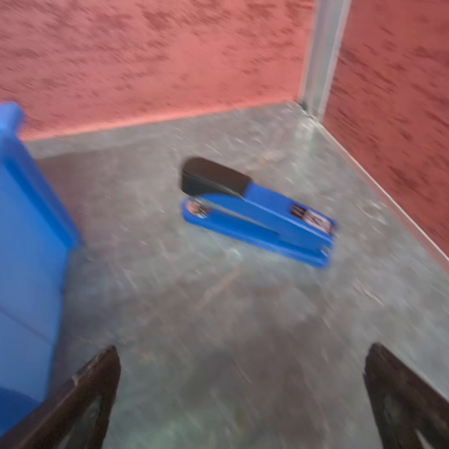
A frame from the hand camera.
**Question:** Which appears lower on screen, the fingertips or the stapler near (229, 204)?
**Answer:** The fingertips

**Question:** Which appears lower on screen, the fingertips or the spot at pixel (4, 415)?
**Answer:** The spot at pixel (4, 415)

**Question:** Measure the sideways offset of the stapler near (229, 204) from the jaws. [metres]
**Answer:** Left by 0.010 metres

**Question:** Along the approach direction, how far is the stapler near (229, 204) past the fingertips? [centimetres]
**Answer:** Around 14.2 centimetres

